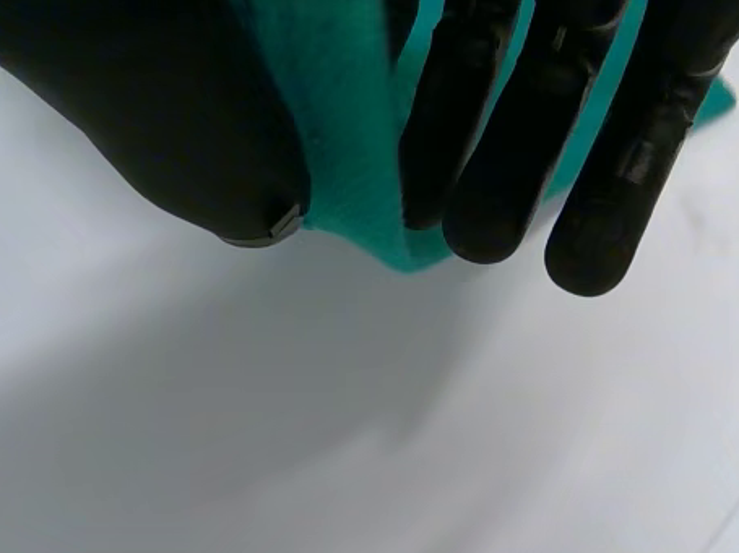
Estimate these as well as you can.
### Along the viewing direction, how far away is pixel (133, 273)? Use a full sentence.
Pixel (133, 273) sits 7.7 in from the camera.

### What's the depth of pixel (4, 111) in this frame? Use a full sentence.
The image puts pixel (4, 111) at a depth of 7.7 in.

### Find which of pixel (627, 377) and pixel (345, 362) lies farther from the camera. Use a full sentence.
Measured from the camera, the farther of pixel (627, 377) and pixel (345, 362) is pixel (627, 377).

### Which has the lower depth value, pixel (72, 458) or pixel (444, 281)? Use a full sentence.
Between pixel (72, 458) and pixel (444, 281), the one closer to the camera is pixel (72, 458).

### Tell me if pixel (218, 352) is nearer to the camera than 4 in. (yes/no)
no

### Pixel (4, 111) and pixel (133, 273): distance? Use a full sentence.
In the real scene, pixel (4, 111) and pixel (133, 273) are separated by 2.5 in, point to point.

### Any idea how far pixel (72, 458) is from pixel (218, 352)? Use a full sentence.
The vector from pixel (72, 458) to pixel (218, 352) has a length of 1.9 in.

